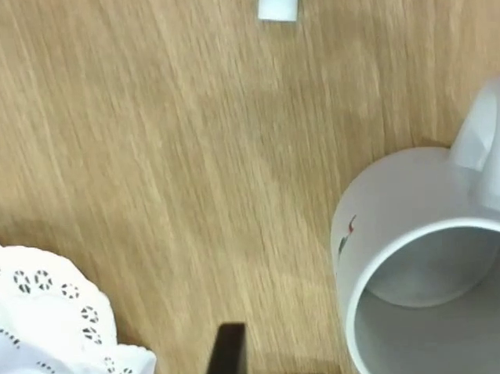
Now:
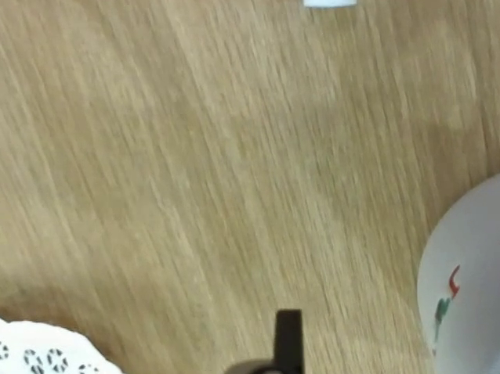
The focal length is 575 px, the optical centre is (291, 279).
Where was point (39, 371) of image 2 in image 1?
[26, 289]
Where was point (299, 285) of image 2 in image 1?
[243, 229]
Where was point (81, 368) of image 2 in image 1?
[64, 286]
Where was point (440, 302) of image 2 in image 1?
[342, 239]
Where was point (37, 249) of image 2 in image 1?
[31, 188]
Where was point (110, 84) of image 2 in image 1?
[104, 60]
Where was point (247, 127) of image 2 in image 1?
[209, 104]
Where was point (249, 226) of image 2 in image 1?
[206, 180]
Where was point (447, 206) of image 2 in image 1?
[355, 175]
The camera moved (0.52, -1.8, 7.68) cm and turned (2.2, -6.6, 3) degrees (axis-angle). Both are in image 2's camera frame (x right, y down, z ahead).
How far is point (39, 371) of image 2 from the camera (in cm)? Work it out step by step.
In image 1: (26, 289)
Lens distortion: small
Corrected for the turn = (26, 289) rotated by (-2.2, 6.6, -3) degrees = (104, 322)
Parallax in x = 104 - 39 = 65 px
Pixels from centre = 104 - 291 = -187 px
Depth = (focal length * move right - pixels from centre * move ahead) / parallax = (575 * 0.52 - (-187) * 7.68) / 65 = (299 - (-1436.16)) / 65 = 1735.16 / 65 = 26.7 cm
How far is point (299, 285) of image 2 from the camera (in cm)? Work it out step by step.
In image 1: (243, 229)
Lens distortion: small
Corrected for the turn = (243, 229) rotated by (-2.2, 6.6, -3) degrees = (307, 252)
Parallax in y = 252 - 285 = -33 px
Pixels from centre = 252 - 279 = -27 px
Depth = (focal length * move down - pixels from centre * move ahead) / parallax = (575 * (-1.8) - (-27) * 7.68) / (-33) = (-1035 - (-207.36)) / (-33) = -827.64 / (-33) = 25.1 cm
